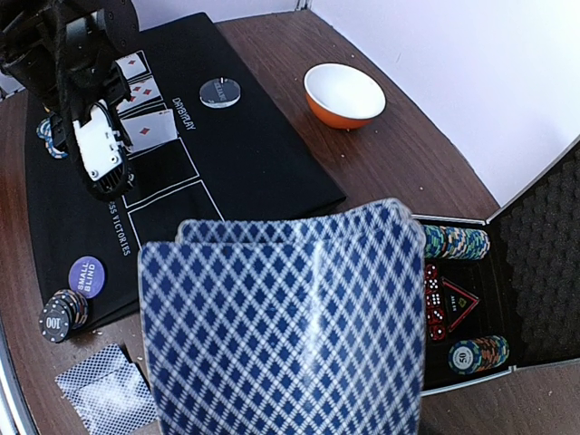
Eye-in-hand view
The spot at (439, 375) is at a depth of 277 mm.
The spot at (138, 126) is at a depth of 370 mm.
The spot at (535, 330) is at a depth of 263 mm.
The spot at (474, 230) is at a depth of 346 mm.
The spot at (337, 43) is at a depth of 555 mm.
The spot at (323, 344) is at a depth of 54 mm.
